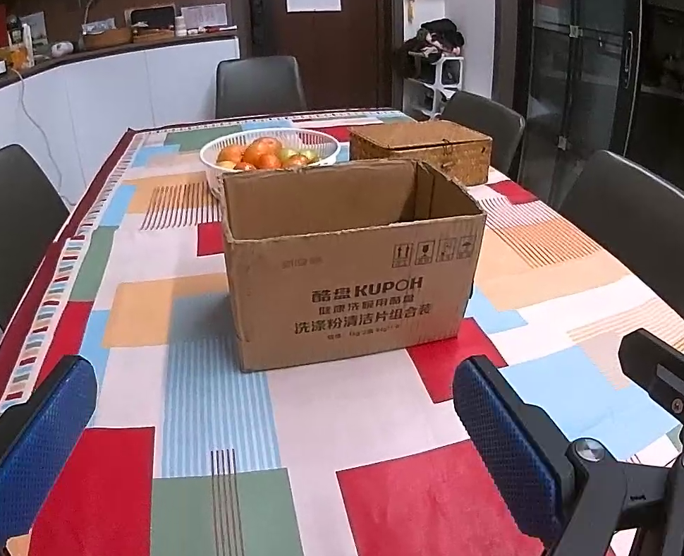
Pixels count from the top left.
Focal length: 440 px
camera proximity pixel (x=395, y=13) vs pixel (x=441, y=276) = Pixel (x=441, y=276).
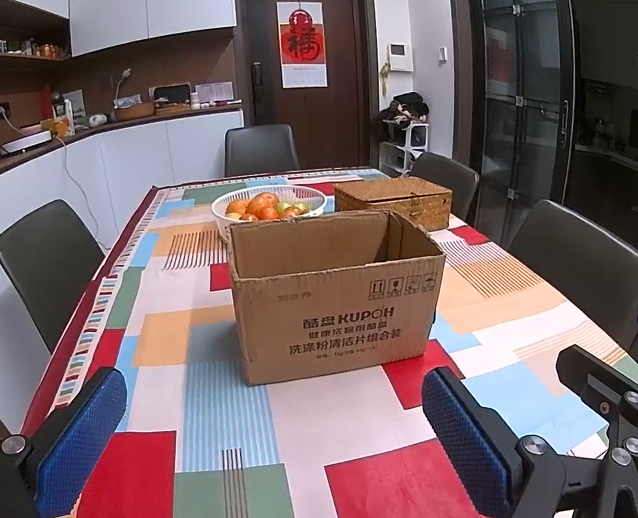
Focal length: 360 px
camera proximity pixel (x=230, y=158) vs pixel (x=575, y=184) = Pixel (x=575, y=184).
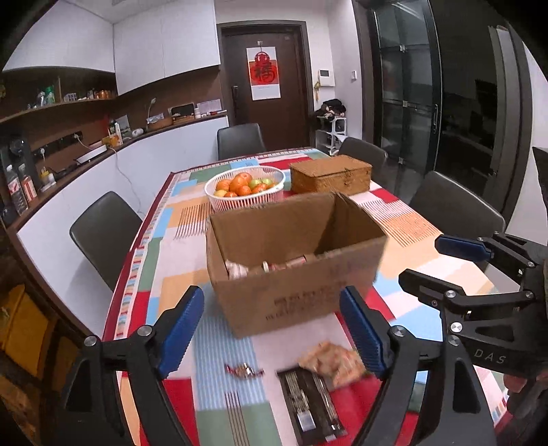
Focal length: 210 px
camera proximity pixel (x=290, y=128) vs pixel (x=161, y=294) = Pixel (x=161, y=294).
